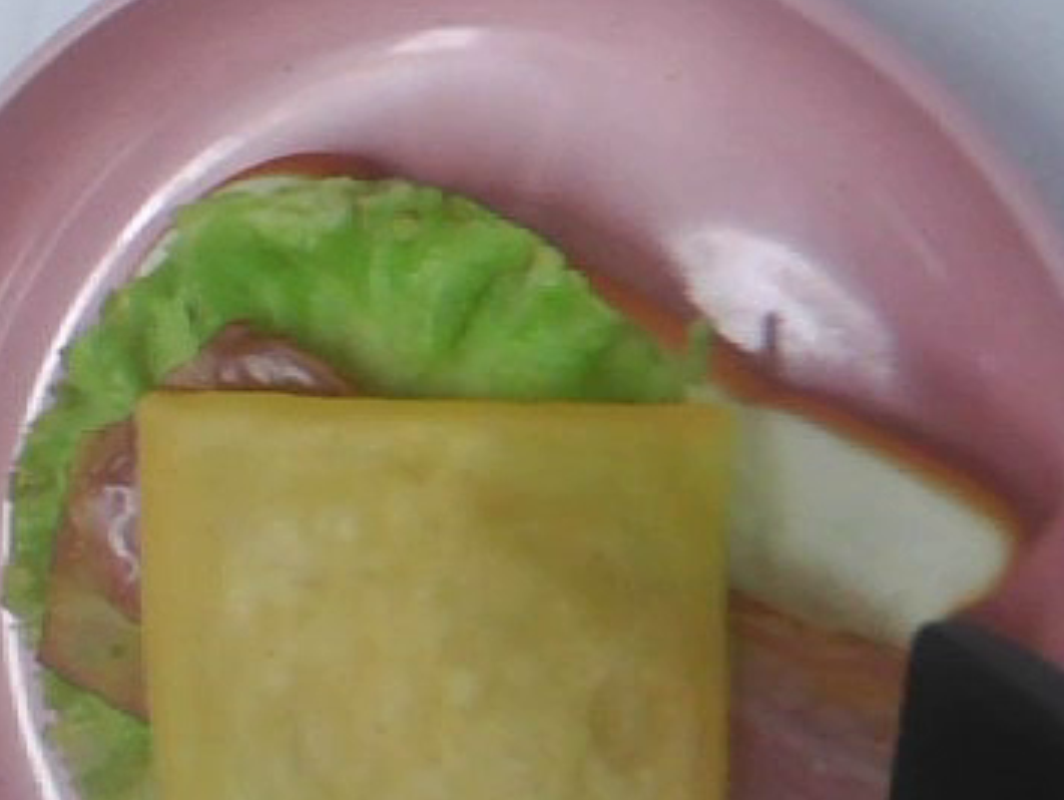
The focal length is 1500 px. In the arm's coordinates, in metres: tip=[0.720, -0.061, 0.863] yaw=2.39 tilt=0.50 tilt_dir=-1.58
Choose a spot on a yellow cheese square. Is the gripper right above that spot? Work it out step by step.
Yellow cheese square: at (437, 618)
Where the gripper would land: (552, 606)
Error right in the picture ≈ -0.016 m
Error up in the picture ≈ -0.003 m
Picture right, in the arm's axes = (cos(yaw), sin(yaw)) = (cos(2.39), sin(2.39)) = (-0.731, 0.683)
Picture up, in the arm's axes = (-sin(yaw), cos(yaw)) = (-0.683, -0.731)
Move = error right × picture right + error up × picture up = -0.016 × (-0.731, 0.683) + (-0.003) × (-0.683, -0.731) = (0.014, -0.009) m
Target = tip + move = (0.720, -0.061) + (0.014, -0.009) = (0.734, -0.070) m
Length of the move = √(0.014² + (-0.009)²) = 0.017 m
Lined up (within 0.02 m)? 0.017 < 0.02, so yes
